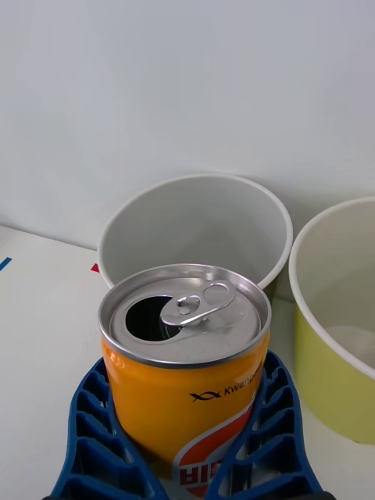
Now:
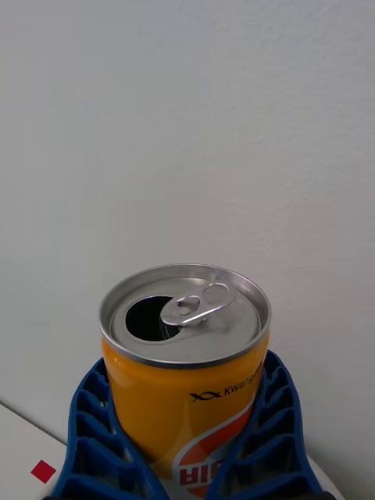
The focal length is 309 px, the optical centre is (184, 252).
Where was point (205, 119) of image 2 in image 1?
out of view
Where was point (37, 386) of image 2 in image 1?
[80, 211]
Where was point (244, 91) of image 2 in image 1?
out of view
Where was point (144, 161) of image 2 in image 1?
out of view
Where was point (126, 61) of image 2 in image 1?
out of view
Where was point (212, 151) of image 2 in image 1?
out of view
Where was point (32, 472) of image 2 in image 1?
[89, 270]
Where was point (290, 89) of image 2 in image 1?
out of view
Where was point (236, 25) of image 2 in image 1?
out of view
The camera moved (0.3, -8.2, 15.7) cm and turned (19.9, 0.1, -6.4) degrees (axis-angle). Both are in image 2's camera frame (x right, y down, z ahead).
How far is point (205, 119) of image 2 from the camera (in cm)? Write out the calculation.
Match in image 1: out of view, so can't triangulate
Depth ≈ 20.1 cm
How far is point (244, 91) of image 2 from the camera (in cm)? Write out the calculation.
Match in image 1: out of view, so can't triangulate
Depth ≈ 18.6 cm
